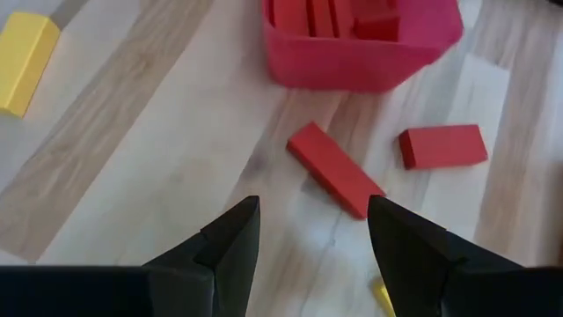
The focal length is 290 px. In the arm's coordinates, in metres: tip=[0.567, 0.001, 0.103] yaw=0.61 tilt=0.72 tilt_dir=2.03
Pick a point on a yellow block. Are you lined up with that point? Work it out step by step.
Yellow block: at (25, 50)
Going straight down, the gripper lands at: (282, 234)
Offset right in the image ≈ -0.182 m
Offset up in the image ≈ 0.120 m
Image right, in the arm's axes = (cos(yaw), sin(yaw)) = (cos(0.61), sin(0.61)) = (0.820, 0.573)
Image up, in the arm's axes = (-sin(yaw), cos(yaw)) = (-0.573, 0.820)
Move = offset right × image right + offset up × image up = -0.182 × (0.820, 0.573) + 0.120 × (-0.573, 0.820) = (-0.218, -0.006) m
Goal = tip + move = (0.567, 0.001) + (-0.218, -0.006) = (0.349, -0.005) m
Length of the move = √((-0.218)² + (-0.006)²) = 0.218 m
Lined up (within 0.02 m)? 0.218 ≥ 0.02, so no
